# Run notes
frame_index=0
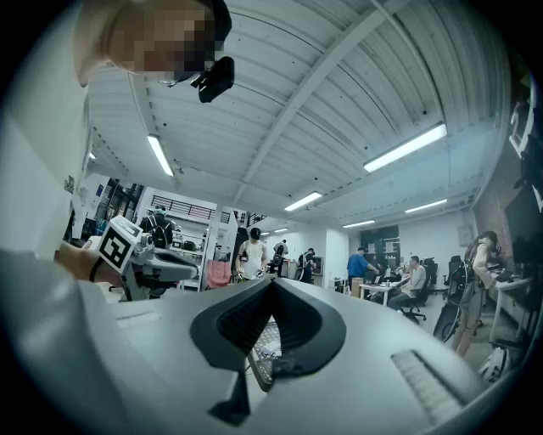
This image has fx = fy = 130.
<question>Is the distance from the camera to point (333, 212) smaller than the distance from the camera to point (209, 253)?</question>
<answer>no</answer>
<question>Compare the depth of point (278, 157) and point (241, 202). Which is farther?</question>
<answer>point (241, 202)</answer>
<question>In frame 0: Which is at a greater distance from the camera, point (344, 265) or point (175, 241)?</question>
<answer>point (344, 265)</answer>
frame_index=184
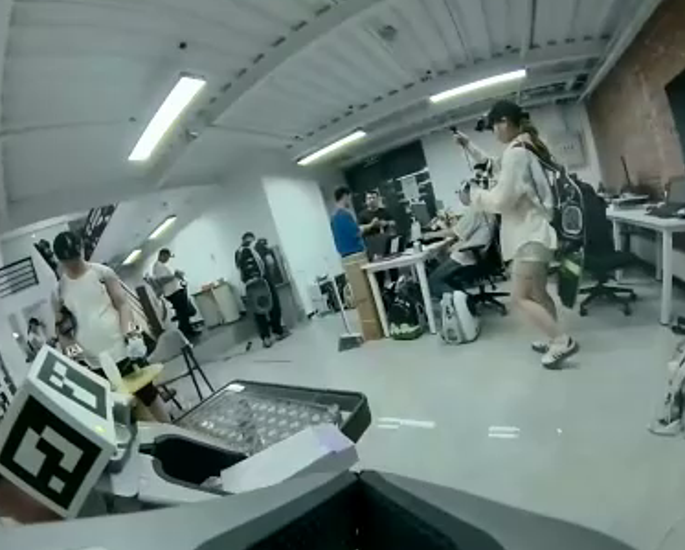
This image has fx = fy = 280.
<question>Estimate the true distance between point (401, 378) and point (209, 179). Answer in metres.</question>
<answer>4.29 metres</answer>
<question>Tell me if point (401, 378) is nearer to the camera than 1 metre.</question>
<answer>no</answer>
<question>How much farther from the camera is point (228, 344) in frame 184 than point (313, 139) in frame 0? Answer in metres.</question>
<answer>2.59 metres</answer>
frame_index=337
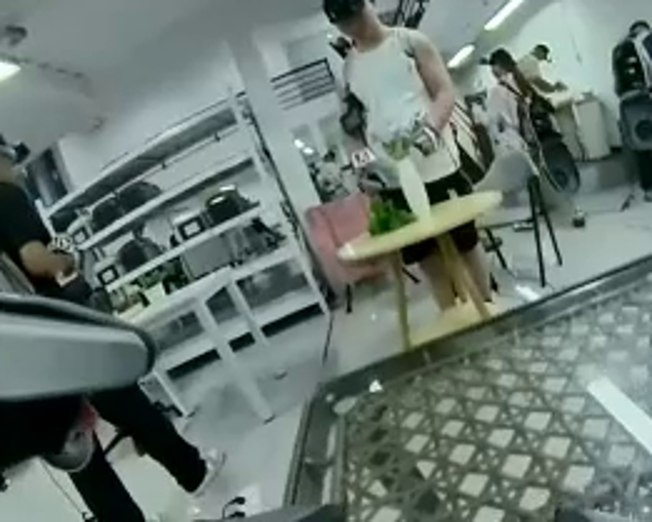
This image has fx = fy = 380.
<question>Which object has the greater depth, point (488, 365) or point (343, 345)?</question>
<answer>point (343, 345)</answer>
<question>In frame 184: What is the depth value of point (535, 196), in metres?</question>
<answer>1.25 metres</answer>
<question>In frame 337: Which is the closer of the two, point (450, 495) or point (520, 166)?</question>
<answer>point (450, 495)</answer>
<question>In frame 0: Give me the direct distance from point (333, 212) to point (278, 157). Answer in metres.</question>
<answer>3.13 metres</answer>
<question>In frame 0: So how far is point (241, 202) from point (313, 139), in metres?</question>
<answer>3.17 metres</answer>
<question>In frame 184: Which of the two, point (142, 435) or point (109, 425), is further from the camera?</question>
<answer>point (142, 435)</answer>
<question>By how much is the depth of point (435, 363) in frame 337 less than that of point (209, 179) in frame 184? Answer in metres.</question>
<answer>3.90 metres</answer>
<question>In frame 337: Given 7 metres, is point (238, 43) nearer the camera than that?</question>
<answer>yes</answer>
